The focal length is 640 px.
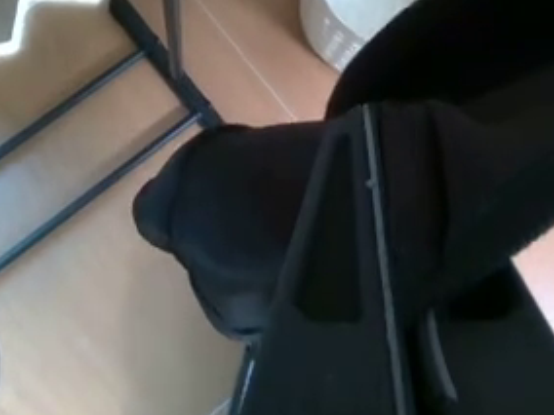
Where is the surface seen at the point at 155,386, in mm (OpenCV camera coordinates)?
(-214, 322, 1203)

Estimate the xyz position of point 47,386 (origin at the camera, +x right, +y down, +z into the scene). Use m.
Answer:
(-0.397, 0.313, 1.182)

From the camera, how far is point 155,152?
48.38 inches

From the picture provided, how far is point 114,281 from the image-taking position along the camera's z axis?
1.209m

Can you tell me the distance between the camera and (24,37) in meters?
1.219

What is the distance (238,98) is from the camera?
4.119 ft

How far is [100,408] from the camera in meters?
1.189

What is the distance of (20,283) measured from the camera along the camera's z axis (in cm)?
118.9

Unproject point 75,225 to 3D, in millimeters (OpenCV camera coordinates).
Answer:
(-364, 29, 1207)

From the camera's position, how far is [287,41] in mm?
1275

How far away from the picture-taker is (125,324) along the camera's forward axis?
120.6 cm

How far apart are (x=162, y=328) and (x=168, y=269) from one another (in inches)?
4.20

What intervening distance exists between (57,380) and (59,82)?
543 millimetres

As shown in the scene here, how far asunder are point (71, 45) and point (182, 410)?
2.337ft

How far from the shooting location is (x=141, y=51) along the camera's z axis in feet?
4.025
